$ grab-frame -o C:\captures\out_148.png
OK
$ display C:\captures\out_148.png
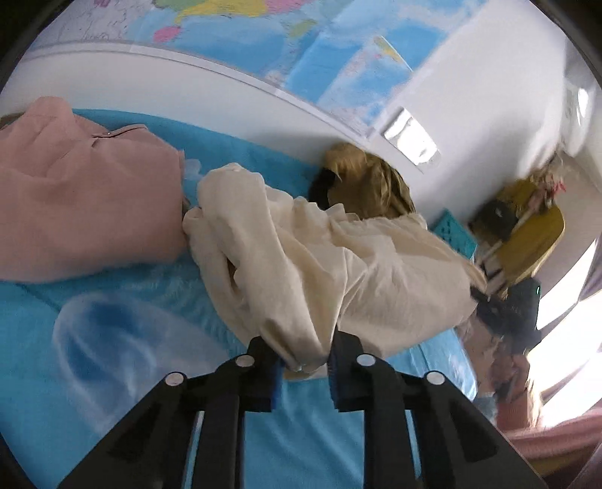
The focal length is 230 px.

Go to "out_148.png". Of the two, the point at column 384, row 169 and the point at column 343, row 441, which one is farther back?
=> The point at column 384, row 169.
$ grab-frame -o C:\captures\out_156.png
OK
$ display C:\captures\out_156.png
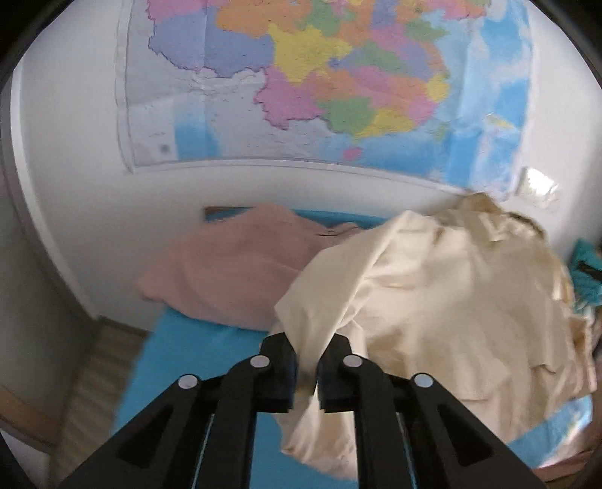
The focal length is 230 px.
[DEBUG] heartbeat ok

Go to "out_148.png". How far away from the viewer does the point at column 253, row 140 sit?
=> 0.356 metres.
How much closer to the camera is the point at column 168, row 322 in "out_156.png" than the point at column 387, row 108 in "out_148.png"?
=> 0.079 metres.
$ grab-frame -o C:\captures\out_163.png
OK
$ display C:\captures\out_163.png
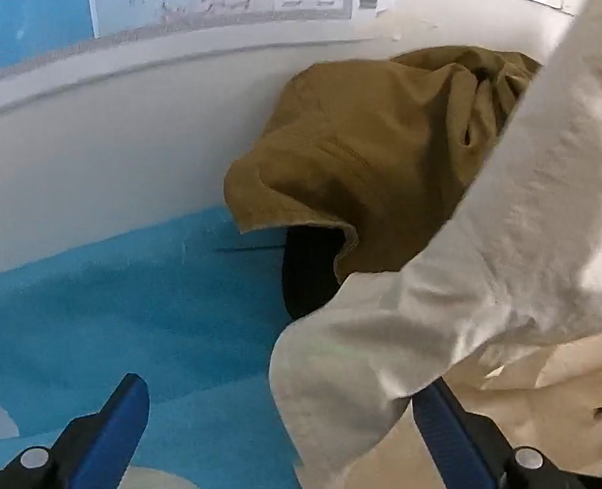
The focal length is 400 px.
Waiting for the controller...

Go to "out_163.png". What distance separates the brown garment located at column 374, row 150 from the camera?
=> 0.187 metres.
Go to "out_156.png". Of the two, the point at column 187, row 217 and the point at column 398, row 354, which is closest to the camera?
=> The point at column 398, row 354.
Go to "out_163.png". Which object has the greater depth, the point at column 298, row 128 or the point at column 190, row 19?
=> The point at column 298, row 128.
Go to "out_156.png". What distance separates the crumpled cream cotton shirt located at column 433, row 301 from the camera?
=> 0.265 metres.
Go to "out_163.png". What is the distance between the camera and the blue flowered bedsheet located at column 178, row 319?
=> 0.215 metres.
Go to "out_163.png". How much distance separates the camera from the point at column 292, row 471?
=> 0.168 metres.
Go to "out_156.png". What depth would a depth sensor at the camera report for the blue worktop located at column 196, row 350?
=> 0.266 metres.
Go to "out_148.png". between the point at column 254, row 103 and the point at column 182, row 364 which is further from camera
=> The point at column 254, row 103.
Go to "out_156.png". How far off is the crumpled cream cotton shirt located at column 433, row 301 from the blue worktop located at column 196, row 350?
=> 0.318 metres.
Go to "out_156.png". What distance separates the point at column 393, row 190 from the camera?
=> 0.446 metres.
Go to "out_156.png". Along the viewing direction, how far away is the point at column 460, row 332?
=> 0.243 metres.
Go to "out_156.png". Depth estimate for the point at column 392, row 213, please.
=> 0.481 metres.
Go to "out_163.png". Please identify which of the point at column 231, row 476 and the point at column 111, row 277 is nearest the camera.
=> The point at column 231, row 476.
